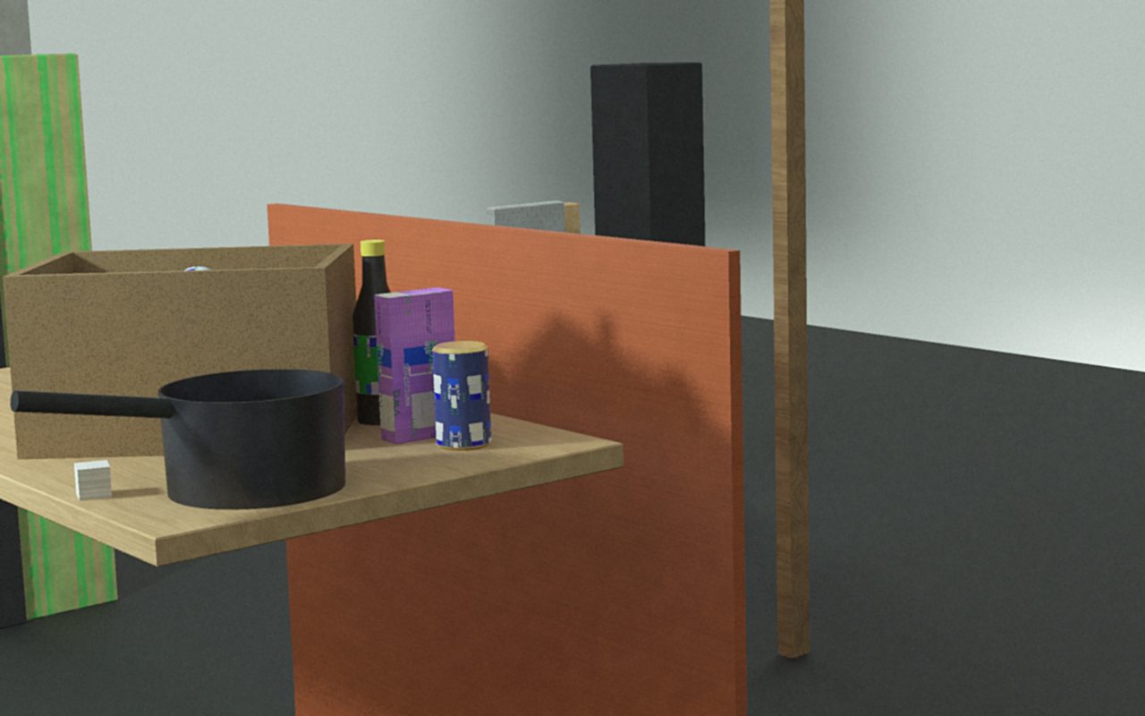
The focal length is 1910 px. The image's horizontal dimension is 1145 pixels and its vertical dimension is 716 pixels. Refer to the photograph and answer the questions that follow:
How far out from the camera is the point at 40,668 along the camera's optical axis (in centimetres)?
380.6

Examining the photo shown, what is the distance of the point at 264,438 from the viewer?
1.992 m

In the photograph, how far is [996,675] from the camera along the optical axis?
3.598m

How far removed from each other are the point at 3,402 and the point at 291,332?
61.8 centimetres

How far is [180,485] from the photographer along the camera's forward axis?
6.655ft

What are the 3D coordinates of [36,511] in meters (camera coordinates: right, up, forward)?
(-0.599, -0.171, 2.129)

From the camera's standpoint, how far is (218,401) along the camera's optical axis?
7.099ft

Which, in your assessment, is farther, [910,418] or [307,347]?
[910,418]

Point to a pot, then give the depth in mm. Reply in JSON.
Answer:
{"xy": [233, 436], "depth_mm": 1987}

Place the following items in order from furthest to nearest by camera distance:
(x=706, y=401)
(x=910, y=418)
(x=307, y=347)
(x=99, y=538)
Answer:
1. (x=910, y=418)
2. (x=706, y=401)
3. (x=307, y=347)
4. (x=99, y=538)

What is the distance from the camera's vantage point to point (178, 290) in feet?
7.352

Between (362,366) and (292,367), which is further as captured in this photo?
(362,366)

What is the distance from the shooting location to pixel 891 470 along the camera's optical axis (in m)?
5.262

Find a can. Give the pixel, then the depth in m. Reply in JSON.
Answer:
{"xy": [462, 396], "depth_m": 2.239}

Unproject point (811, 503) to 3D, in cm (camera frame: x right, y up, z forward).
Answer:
(61.8, -37.6, 492.6)

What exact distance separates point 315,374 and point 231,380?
0.099 m

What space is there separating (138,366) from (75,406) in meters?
0.312

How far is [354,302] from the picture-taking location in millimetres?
2484

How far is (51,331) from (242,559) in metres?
2.365
